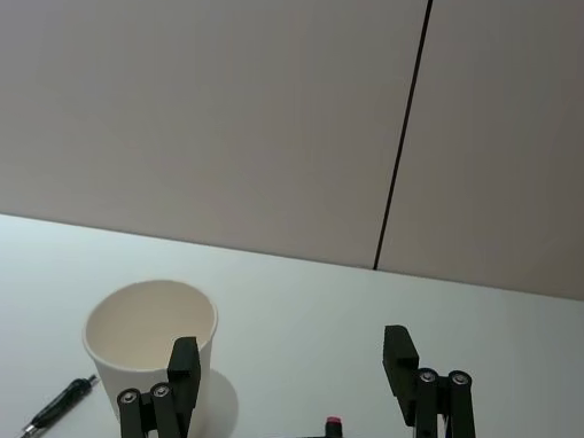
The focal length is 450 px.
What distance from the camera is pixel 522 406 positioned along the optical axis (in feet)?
1.500

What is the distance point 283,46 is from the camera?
1.347ft

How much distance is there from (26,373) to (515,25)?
0.528 meters

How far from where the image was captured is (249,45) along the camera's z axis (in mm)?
414

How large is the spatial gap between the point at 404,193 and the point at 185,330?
0.270 m

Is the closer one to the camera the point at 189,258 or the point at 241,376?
the point at 241,376

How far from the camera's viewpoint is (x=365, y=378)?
17.97 inches

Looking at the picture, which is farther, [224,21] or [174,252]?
[174,252]

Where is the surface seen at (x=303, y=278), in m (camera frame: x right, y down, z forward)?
(0.014, 0.070, 0.541)

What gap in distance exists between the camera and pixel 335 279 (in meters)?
0.546

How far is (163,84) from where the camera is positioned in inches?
17.60

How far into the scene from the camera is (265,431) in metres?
0.404

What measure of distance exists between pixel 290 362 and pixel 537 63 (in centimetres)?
35.9

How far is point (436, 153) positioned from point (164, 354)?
0.320 m

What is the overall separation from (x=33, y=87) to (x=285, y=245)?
1.077 feet

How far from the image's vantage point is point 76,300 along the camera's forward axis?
1.588ft

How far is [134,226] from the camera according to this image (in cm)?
56.6

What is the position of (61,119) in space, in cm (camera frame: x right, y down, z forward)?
(-25.2, -10.9, 48.4)

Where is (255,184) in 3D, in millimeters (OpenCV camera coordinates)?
(-42, -40, 510)

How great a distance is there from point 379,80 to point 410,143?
2.89 inches

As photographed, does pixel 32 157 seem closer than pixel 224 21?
No
